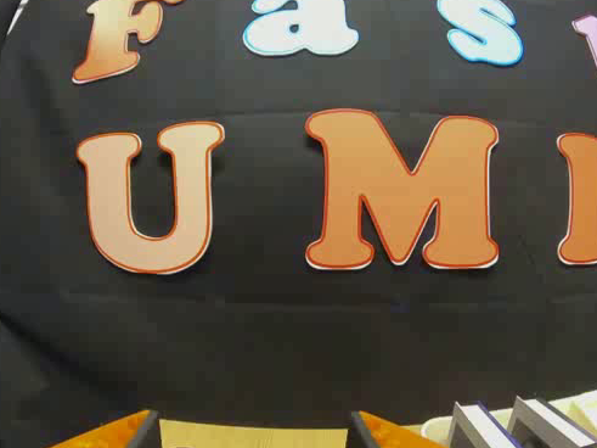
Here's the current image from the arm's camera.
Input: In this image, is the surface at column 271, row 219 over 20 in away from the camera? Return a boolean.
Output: true
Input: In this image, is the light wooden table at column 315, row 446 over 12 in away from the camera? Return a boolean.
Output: true
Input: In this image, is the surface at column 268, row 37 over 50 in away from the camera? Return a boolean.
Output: false
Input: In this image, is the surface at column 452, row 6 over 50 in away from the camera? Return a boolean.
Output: false
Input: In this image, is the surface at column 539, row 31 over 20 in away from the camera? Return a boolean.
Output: true
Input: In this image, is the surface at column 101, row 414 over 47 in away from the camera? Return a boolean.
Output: false
